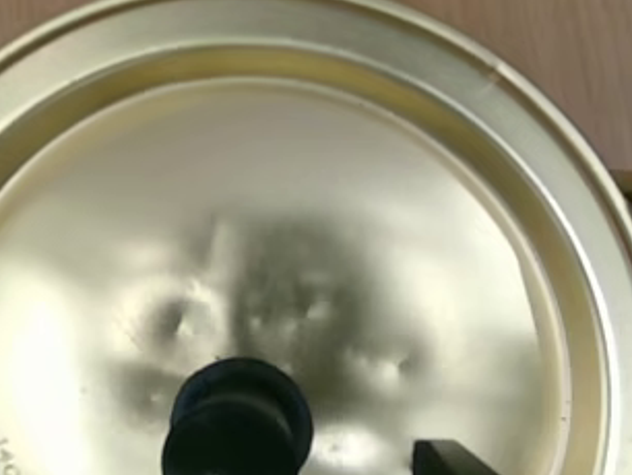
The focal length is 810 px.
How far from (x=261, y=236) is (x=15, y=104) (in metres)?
0.054

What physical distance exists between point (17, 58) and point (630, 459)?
0.470 feet

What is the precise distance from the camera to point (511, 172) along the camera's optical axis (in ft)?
0.511

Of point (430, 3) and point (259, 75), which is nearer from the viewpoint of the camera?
point (259, 75)

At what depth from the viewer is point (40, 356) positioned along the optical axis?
0.167 m

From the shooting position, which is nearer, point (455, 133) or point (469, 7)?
point (455, 133)

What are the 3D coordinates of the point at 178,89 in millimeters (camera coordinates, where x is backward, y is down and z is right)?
(-159, -29, -27)

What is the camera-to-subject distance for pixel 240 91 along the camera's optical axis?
15.9 centimetres

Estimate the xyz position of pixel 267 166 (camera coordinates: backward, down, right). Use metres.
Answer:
(-0.161, -0.014, -0.010)

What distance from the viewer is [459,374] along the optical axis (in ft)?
0.546

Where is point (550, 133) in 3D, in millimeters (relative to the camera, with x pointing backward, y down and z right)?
(-152, -19, 44)

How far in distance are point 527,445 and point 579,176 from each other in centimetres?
5.7

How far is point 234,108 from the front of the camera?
16.0 centimetres

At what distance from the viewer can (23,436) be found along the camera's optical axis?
168 millimetres

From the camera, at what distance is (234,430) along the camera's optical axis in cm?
13.5

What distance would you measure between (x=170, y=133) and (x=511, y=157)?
0.219ft

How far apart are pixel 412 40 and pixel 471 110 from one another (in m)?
0.017

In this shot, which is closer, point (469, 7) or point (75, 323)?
point (75, 323)

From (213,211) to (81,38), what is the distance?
1.65 inches

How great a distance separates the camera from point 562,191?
154mm

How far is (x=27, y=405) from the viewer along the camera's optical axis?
0.551 ft
